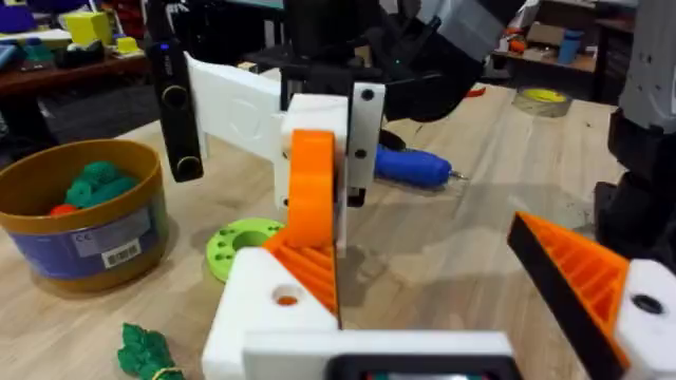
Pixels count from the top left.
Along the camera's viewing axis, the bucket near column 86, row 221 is 30.8 centimetres out.
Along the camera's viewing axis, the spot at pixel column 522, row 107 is 77.7 centimetres out.
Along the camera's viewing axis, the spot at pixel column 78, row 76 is 127.3 centimetres out.
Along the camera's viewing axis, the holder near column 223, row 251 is 38.1 centimetres out.
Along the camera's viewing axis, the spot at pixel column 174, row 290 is 36.6 centimetres out.
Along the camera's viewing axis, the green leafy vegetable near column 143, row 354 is 28.4 centimetres out.
